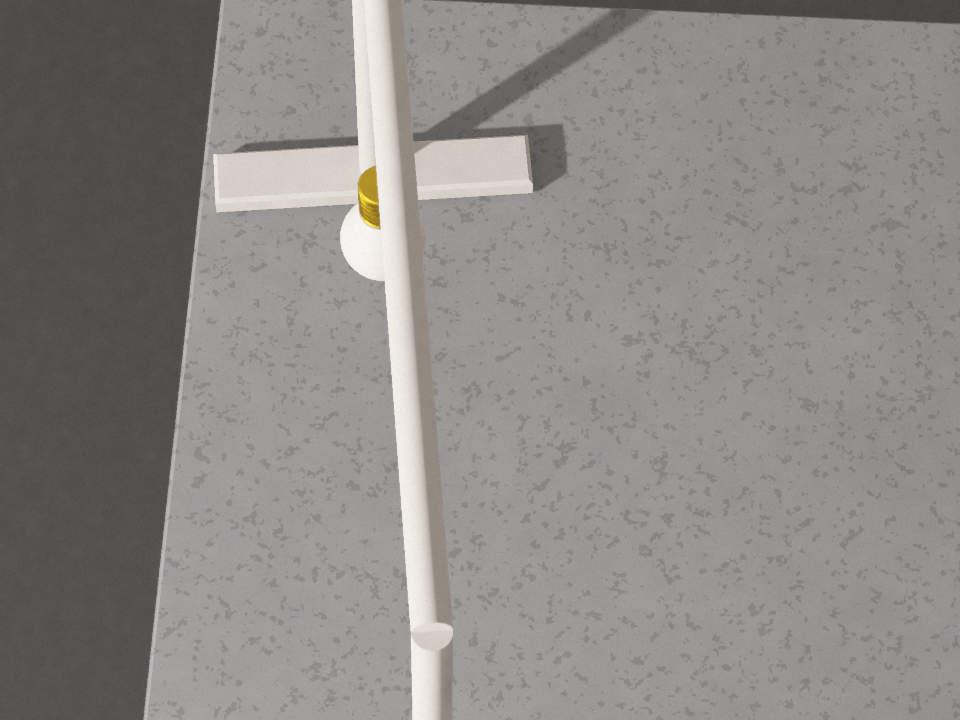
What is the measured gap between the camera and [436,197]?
1.510 metres

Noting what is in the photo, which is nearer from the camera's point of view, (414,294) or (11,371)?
(414,294)

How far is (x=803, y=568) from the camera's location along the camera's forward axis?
1.418m

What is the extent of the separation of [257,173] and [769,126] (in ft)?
0.867

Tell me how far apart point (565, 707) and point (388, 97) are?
43.7 centimetres

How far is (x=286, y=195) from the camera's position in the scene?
1.500m

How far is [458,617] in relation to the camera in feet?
4.604

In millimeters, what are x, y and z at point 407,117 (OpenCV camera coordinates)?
(-25, -84, 1031)

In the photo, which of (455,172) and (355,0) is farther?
(455,172)

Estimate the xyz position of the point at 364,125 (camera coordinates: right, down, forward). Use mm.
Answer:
(-57, -115, 1464)

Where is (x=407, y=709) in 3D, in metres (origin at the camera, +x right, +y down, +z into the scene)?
(-0.034, 0.162, 1.381)

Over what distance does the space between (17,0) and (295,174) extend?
1.272m

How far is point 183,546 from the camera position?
4.656 ft

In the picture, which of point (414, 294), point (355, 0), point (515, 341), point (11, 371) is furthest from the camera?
point (11, 371)

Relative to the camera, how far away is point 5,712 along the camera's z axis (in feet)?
7.813

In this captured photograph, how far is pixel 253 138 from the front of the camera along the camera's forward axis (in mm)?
1530

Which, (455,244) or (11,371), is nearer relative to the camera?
(455,244)

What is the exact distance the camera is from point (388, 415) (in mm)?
1454

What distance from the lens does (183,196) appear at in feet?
8.578

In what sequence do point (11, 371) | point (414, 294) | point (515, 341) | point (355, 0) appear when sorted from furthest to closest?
point (11, 371) > point (515, 341) > point (355, 0) > point (414, 294)

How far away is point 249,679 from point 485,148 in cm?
30.6

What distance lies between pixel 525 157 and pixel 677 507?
20.4cm

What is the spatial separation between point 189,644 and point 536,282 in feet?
0.840
